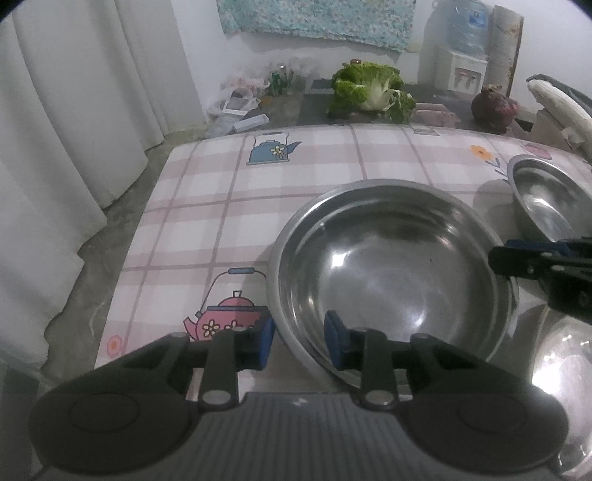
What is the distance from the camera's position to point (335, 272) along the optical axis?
0.209 metres

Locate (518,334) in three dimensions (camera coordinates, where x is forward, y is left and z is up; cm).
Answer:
(16.7, -18.2, -6.8)

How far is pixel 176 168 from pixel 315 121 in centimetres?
27.3

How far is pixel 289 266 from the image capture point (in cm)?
18.9

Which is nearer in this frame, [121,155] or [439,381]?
[439,381]

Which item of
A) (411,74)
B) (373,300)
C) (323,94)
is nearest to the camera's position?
(373,300)

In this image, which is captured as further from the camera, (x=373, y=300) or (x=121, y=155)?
(x=121, y=155)

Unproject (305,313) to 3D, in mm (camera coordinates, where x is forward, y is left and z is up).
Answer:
(185, -5, -41)

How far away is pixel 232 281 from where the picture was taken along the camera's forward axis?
0.744ft

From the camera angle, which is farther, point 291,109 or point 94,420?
point 291,109

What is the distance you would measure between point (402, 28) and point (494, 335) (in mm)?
1943

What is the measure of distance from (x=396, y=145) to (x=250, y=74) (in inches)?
66.13

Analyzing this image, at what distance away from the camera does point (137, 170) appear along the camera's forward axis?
1175 mm

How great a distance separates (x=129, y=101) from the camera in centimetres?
107.1

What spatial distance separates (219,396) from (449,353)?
7.1 cm

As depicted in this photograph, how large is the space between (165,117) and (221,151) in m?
1.353

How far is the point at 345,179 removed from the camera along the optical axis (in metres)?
0.289

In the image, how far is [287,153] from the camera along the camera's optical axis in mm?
328

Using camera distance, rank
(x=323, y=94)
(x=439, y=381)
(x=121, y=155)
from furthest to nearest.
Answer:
(x=121, y=155)
(x=323, y=94)
(x=439, y=381)

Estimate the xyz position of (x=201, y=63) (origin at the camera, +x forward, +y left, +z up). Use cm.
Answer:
(123.2, 55.1, 107.4)

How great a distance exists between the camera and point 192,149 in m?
0.360

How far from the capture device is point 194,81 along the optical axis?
47.55 inches

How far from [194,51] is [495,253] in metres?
1.629
